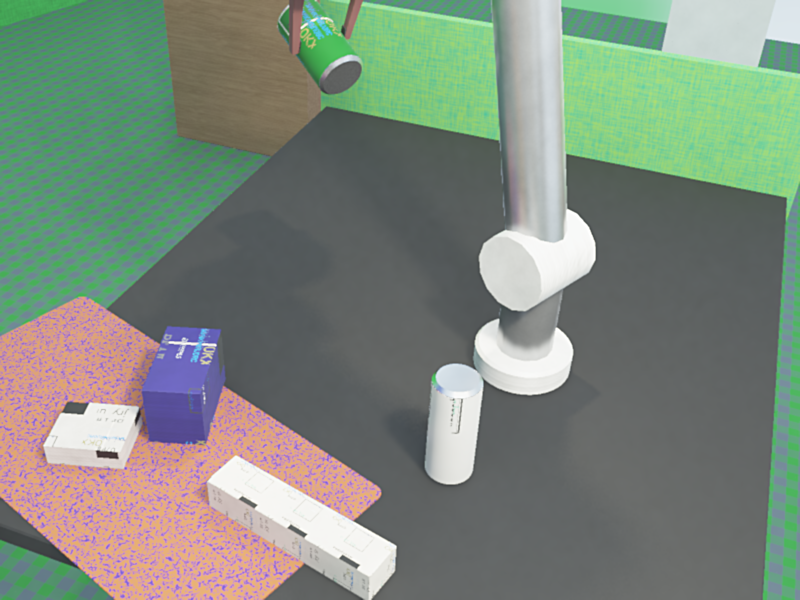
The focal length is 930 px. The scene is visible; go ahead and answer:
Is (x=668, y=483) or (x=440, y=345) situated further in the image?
(x=440, y=345)

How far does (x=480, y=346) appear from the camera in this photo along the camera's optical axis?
3.818 feet

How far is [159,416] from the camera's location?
102.6 centimetres

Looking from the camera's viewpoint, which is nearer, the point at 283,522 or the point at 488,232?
the point at 283,522

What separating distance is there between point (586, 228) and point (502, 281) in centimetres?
11.7

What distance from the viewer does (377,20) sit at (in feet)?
5.497

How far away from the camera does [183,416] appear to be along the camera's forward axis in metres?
1.025

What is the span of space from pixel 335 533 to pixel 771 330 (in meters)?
0.706

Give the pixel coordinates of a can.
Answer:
(453,423)

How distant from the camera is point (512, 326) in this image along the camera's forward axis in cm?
112.3

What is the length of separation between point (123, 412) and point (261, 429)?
15.6 centimetres

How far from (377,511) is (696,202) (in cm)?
86.7

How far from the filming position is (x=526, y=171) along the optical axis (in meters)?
1.013

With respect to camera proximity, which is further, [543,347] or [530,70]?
[543,347]

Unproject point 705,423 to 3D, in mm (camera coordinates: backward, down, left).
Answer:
(-1118, 148, -367)

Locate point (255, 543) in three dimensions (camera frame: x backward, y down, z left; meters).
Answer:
(-0.942, 0.246, 0.146)

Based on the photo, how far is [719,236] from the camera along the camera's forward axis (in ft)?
4.832

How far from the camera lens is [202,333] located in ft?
3.571
